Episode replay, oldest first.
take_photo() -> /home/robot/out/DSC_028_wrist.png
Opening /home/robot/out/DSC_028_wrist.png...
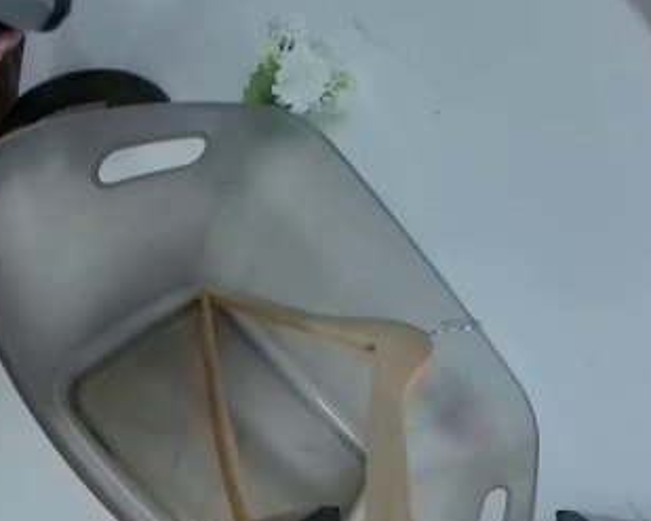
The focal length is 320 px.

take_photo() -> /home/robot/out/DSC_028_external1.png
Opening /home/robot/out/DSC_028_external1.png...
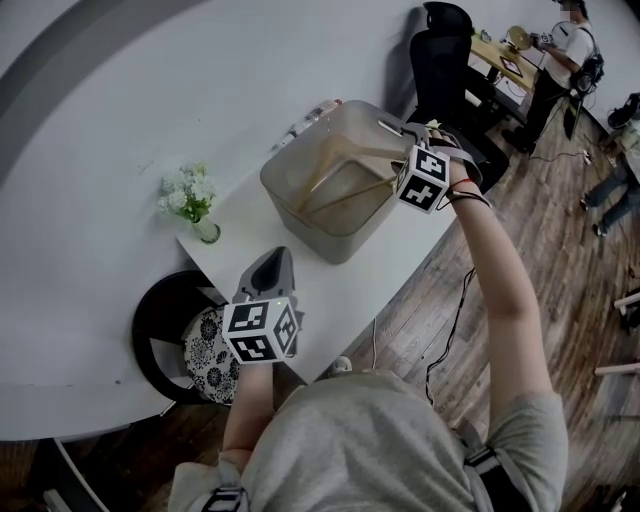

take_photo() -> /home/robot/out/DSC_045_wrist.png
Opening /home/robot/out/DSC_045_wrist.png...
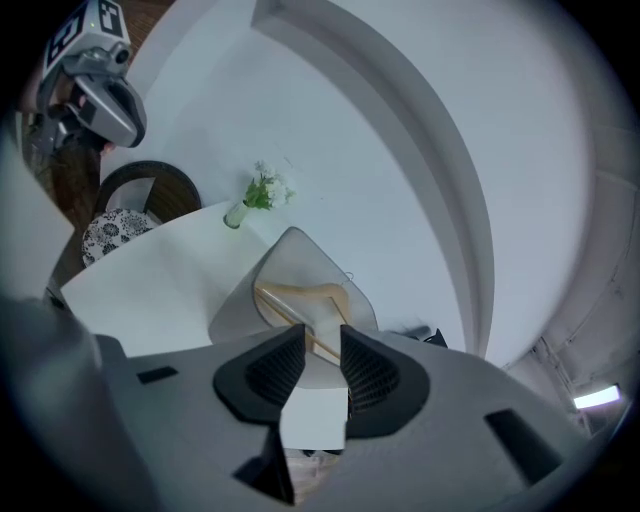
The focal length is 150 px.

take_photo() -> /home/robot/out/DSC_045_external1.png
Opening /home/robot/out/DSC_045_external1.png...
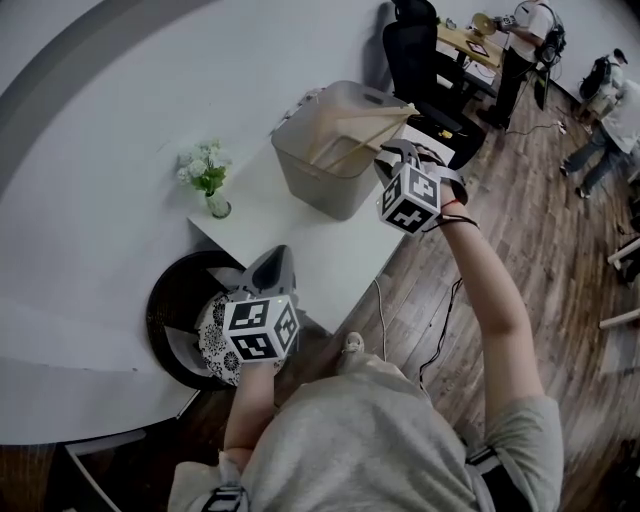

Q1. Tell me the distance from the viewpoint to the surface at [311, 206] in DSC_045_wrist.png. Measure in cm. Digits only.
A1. 54.8

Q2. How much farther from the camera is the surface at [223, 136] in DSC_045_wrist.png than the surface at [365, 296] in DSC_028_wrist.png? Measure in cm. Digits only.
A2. 12.5

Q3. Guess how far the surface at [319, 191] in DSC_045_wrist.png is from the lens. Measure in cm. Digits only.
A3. 52.0

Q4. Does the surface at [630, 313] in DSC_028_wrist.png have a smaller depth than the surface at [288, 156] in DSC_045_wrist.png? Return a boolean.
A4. True

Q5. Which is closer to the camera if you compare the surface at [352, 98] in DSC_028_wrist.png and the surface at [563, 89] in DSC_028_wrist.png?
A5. surface at [563, 89] in DSC_028_wrist.png

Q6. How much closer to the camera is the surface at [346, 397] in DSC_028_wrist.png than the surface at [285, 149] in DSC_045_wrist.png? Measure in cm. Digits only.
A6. 8.3

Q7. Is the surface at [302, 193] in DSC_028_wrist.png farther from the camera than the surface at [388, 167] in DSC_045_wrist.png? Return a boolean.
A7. False

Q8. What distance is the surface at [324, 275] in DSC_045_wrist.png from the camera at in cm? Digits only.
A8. 42.6

